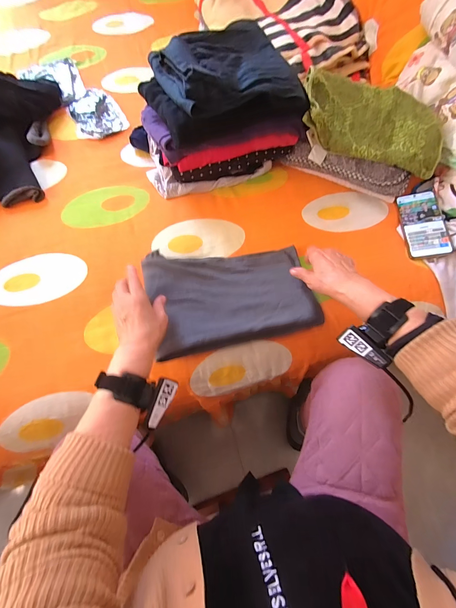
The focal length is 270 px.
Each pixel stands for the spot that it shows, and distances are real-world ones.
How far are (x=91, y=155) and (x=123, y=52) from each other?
449 mm

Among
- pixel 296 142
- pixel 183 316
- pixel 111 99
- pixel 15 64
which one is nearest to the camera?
pixel 183 316

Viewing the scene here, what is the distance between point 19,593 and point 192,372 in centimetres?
31.3

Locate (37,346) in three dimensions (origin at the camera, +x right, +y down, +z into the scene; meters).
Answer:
(-0.342, 0.076, 0.485)

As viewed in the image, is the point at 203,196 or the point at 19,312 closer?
the point at 19,312

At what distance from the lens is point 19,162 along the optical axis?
643mm

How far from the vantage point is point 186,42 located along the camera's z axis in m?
0.48

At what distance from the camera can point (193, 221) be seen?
58.8 cm

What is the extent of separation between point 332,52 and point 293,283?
0.73m

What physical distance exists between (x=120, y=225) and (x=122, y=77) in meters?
0.53

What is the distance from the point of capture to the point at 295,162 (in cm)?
64.2

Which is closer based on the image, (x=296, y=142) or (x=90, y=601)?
(x=90, y=601)

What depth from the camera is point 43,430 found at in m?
0.46

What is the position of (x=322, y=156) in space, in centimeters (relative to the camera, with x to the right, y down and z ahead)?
(21.3, -33.1, 60.5)

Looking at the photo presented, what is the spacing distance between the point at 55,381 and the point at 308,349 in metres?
0.46

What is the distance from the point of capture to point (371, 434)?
15.73 inches

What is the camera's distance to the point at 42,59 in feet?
2.66

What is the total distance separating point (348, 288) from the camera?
38.2 centimetres

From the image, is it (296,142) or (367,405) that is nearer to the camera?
(367,405)

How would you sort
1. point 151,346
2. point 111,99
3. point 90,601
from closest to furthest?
point 90,601
point 151,346
point 111,99

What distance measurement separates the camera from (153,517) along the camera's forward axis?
39.0 centimetres

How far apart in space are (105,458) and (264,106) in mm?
597

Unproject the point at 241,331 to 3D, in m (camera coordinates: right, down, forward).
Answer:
(0.024, 0.047, 0.463)
